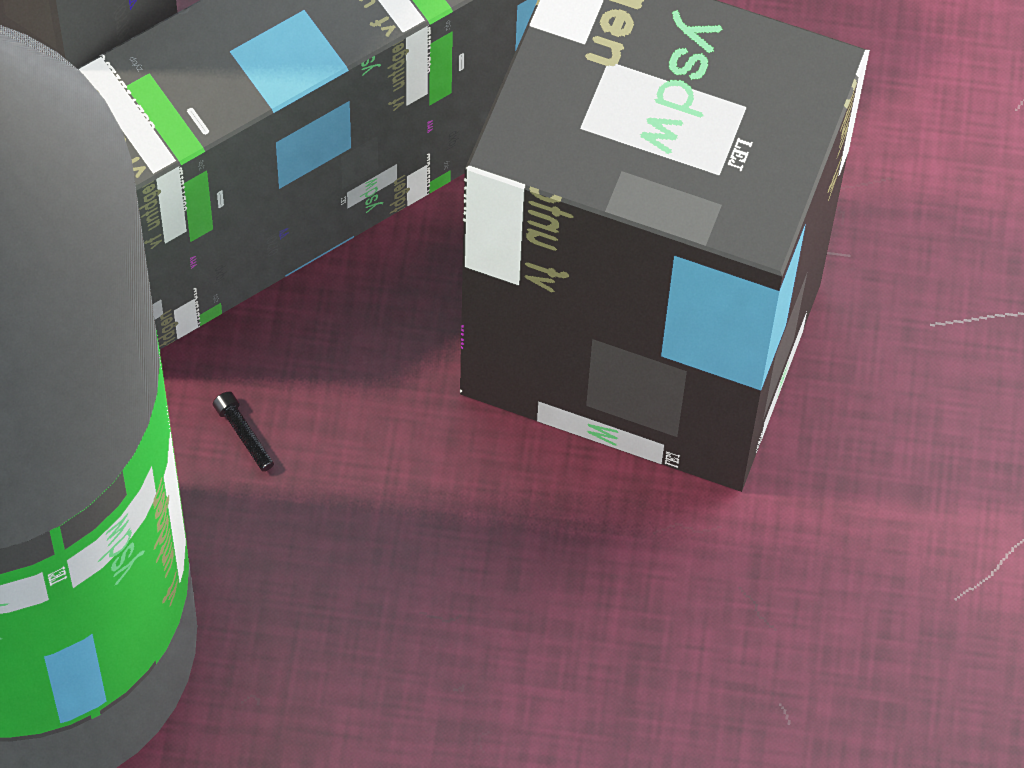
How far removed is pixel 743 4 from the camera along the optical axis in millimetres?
1058

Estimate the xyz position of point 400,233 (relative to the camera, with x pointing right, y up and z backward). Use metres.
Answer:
(-0.030, 0.041, -1.024)

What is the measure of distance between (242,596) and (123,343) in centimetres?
20.7

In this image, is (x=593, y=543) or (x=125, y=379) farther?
(x=593, y=543)

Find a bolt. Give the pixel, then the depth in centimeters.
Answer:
[242,428], 99.3 centimeters

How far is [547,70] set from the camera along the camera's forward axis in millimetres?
903

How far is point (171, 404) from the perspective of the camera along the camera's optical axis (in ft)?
3.284

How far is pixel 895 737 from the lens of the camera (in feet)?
3.167

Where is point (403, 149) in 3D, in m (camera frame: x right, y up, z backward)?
(-0.028, 0.061, -0.997)

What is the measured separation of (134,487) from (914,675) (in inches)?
9.29

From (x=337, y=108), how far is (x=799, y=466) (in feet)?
0.510

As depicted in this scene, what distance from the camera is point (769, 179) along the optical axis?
0.891 m

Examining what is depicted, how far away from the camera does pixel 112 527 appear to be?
83.9 cm

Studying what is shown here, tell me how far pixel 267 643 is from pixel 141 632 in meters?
0.076

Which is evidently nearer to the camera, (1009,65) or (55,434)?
(55,434)

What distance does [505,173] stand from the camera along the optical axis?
89.1 cm

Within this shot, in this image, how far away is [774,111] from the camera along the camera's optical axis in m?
0.899

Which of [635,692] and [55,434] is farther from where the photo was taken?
[635,692]
